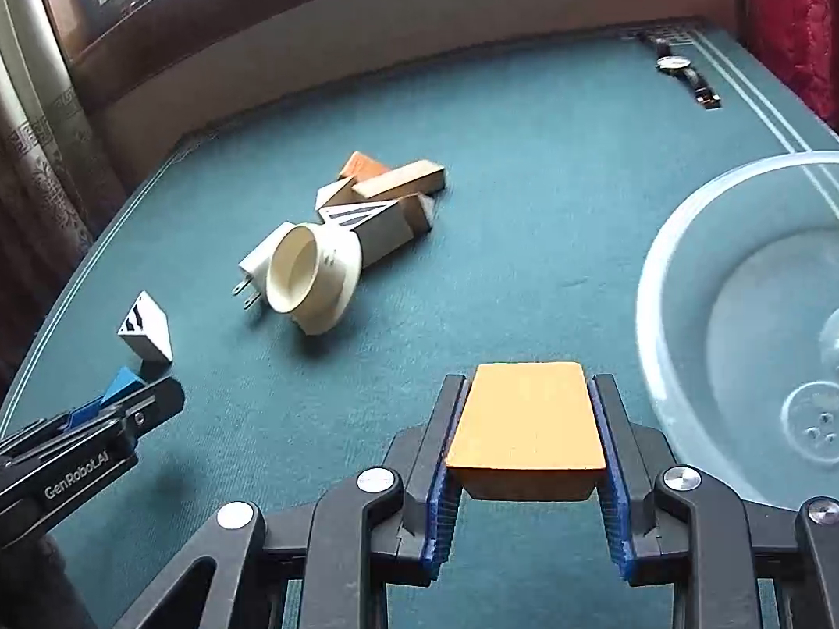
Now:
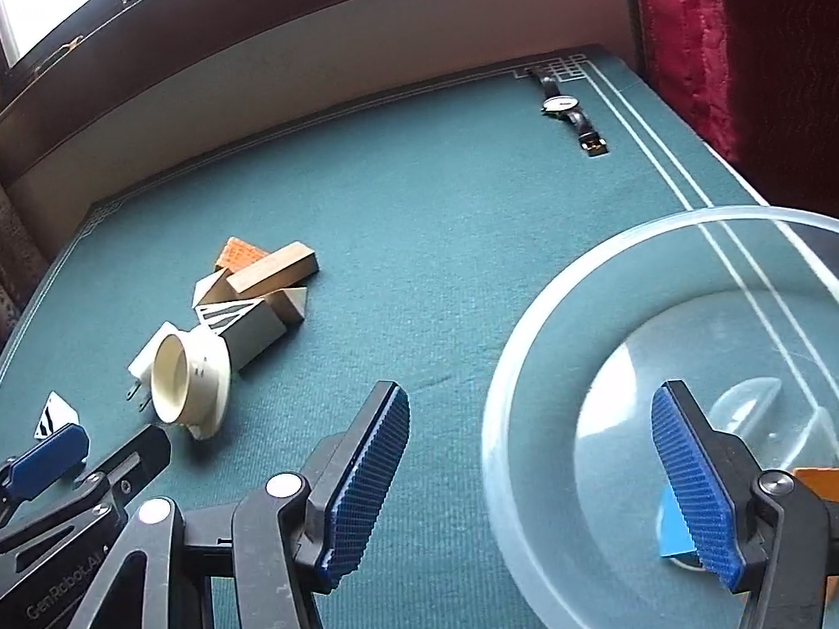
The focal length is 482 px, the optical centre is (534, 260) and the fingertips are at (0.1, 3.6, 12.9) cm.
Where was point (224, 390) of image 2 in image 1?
[351, 284]
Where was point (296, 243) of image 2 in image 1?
[423, 160]
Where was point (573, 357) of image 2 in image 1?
[703, 268]
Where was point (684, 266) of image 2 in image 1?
[795, 202]
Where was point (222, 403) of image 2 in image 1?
[346, 296]
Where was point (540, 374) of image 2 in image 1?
[679, 277]
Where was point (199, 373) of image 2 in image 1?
[329, 262]
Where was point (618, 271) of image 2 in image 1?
[739, 199]
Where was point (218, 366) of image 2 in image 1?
[347, 259]
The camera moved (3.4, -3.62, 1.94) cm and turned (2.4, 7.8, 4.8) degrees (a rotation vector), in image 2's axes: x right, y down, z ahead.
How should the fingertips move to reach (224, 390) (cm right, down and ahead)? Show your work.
Same point in image 1: (351, 284)
Lens distortion: too large to triangulate
Depth by eye ~ 20.1 cm
Right of the camera ~ -15.7 cm
Down from the camera ~ 6.6 cm
From the fingertips = (right, down, depth) - fingertips = (-15.7, 6.6, 20.1) - (0.1, 3.6, 12.9) = (-15.8, 3.0, 7.2) cm
Between the fingers? no
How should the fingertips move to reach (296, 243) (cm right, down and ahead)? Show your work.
Same point in image 1: (423, 160)
Lens distortion: large, but it mostly cancels out here
Without the rotation = (423, 160) rotated by (-2.4, -7.8, -4.8) degrees = (345, 190)
Parallax in y = 190 - 243 = -53 px
Pixels from centre = 190 - 260 = -70 px
Depth = (focal length * move down - pixels from centre * move ahead) / parallax = (482 * (-3.62) - (-70) * 1.94) / (-53) = (-1744.84 - (-135.8)) / (-53) = -1609.04 / (-53) = 30.4 cm
Right of the camera ~ -16.5 cm
Down from the camera ~ -1.2 cm
From the fingertips = (right, down, depth) - fingertips = (-16.5, -1.2, 30.4) - (0.1, 3.6, 12.9) = (-16.6, -4.8, 17.5) cm
Between the fingers? no
